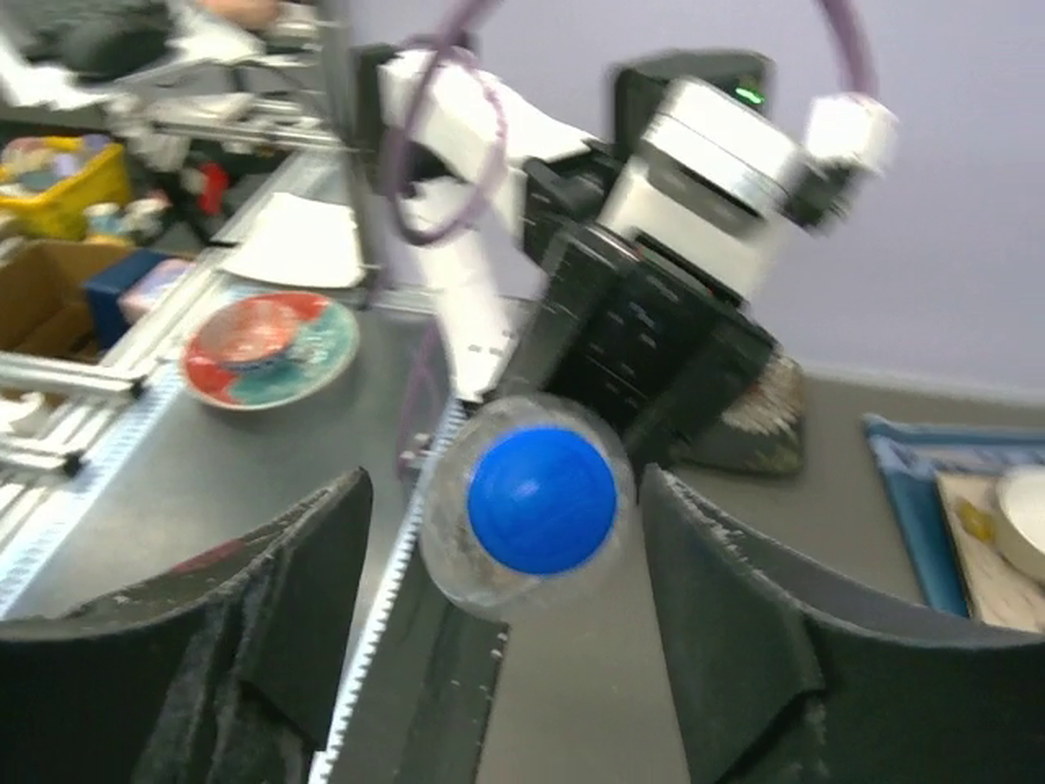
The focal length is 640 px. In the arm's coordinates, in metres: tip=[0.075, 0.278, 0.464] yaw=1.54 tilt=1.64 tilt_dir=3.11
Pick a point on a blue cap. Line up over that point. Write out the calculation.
Blue cap: pixel (542, 490)
Where the gripper would land: below the picture
Error right in the picture ≈ 0.008 m
Error up in the picture ≈ -0.017 m, ignoring height (the point only appears above the landing spot because of the viewpoint)
Picture right, in the arm's axes = (cos(yaw), sin(yaw)) = (cos(1.54), sin(1.54)) = (0.031, 1.000)
Picture up, in the arm's axes = (-sin(yaw), cos(yaw)) = (-1.000, 0.031)
Move = error right × picture right + error up × picture up = 0.008 × (0.031, 1.000) + (-0.017) × (-1.000, 0.031) = (0.017, 0.007) m
Goal = tip + move = (0.075, 0.278) + (0.017, 0.007) = (0.092, 0.285) m
Length of the move = √(0.017² + 0.007²) = 0.018 m
Lined up to begin with (within 0.02 m)? 0.018 < 0.02, so yes
